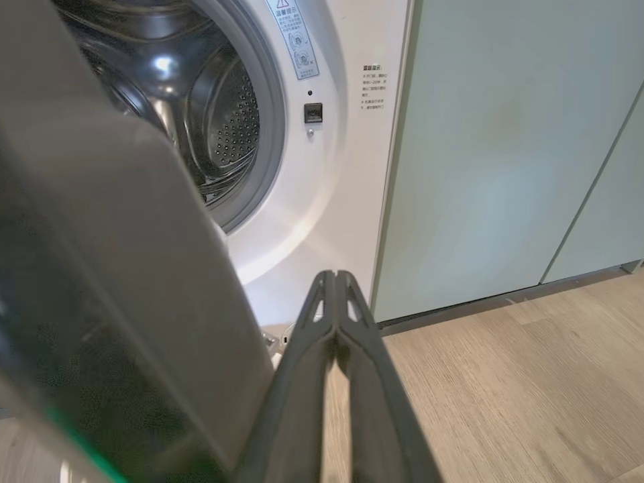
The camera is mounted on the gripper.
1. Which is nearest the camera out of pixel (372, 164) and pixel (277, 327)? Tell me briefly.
Pixel (372, 164), it seems.
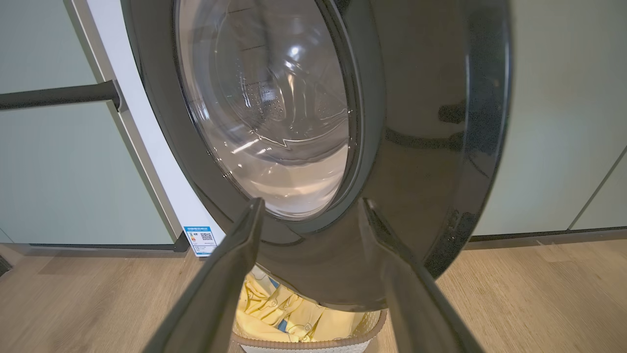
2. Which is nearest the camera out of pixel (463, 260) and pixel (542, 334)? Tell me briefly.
Pixel (542, 334), it seems.
